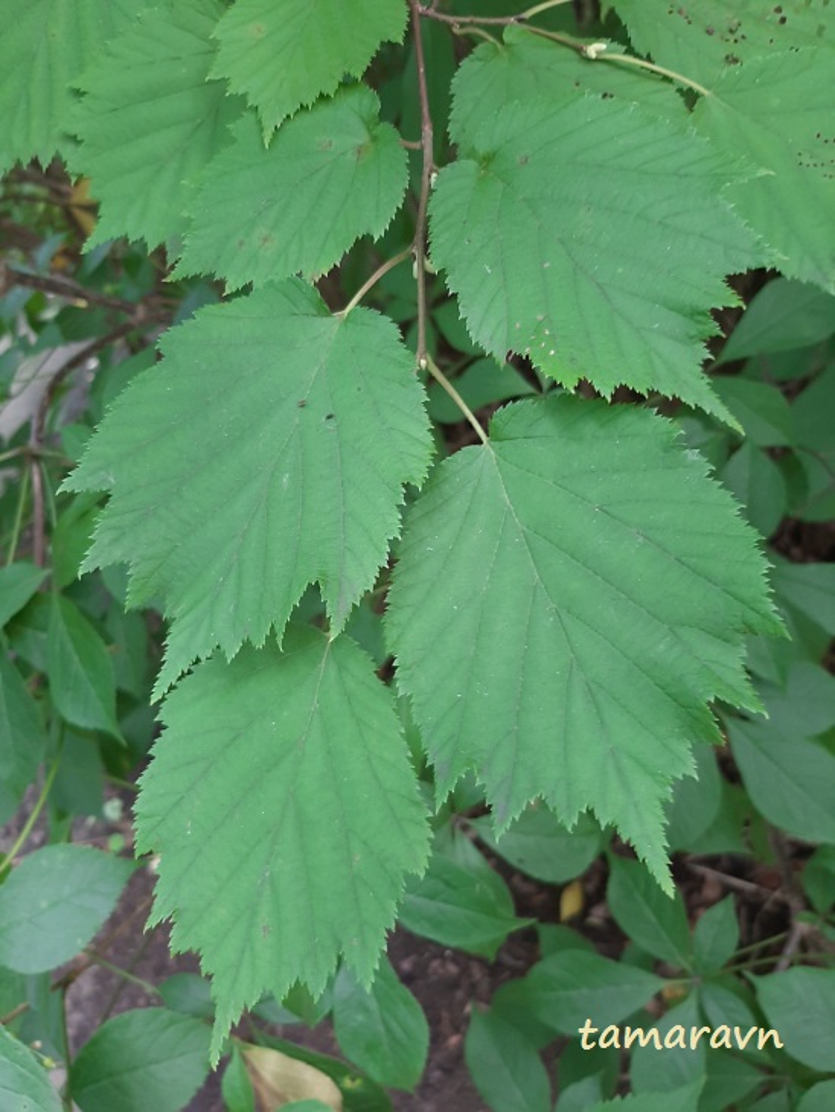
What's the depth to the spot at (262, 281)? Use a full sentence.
The camera is separated from the spot at (262, 281) by 27.1 centimeters.
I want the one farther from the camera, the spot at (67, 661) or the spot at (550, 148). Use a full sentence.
Given the spot at (67, 661) and the spot at (550, 148), the farther one from the lens is the spot at (67, 661).
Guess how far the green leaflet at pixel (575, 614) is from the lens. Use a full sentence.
The distance between the lens and the green leaflet at pixel (575, 614) is 25.9 centimeters.
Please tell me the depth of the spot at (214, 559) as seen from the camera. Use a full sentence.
From the lens, the spot at (214, 559) is about 26.2 centimeters away.
